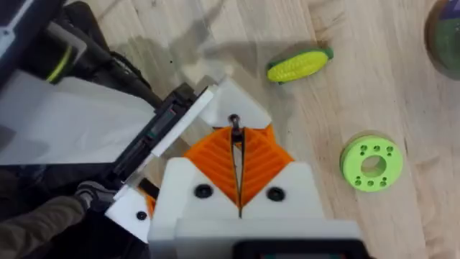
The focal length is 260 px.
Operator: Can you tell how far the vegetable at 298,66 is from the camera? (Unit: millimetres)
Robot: About 356mm.
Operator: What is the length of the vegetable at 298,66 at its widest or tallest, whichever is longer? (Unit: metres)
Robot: Looks like 0.095m.
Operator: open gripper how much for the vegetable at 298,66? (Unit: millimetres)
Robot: Somewhere near 35mm.
